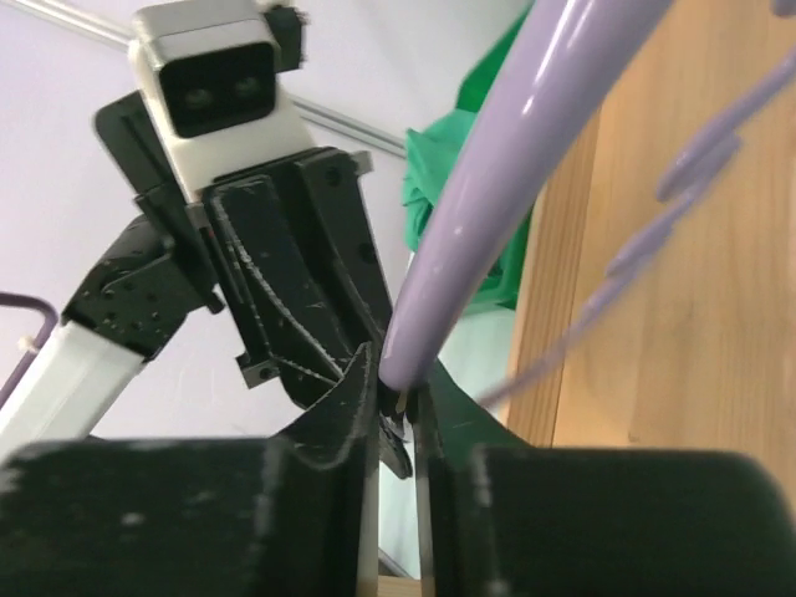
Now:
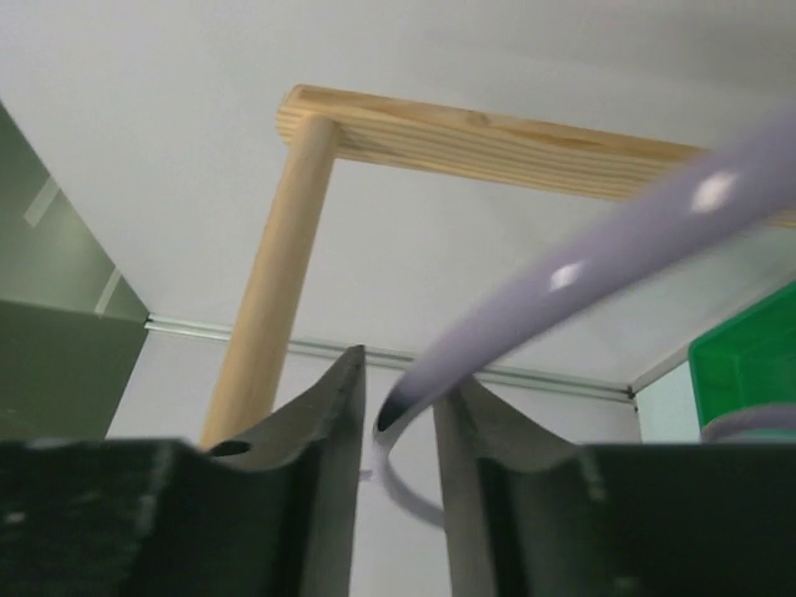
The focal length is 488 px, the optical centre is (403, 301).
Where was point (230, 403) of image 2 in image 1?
out of view
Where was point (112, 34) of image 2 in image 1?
out of view
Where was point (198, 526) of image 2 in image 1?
on the gripper
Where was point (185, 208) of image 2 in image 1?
out of view
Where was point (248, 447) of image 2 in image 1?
on the gripper
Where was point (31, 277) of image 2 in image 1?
out of view
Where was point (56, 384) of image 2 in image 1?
out of view
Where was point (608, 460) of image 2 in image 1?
on the gripper
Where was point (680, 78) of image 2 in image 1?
out of view
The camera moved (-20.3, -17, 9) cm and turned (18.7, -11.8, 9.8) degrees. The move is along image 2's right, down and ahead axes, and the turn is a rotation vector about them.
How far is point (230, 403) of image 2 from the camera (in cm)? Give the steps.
In image 1: out of view, so can't triangulate
Depth ~ 21.1 cm
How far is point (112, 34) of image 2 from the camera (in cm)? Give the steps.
In image 1: out of view, so can't triangulate
Depth ~ 44.7 cm
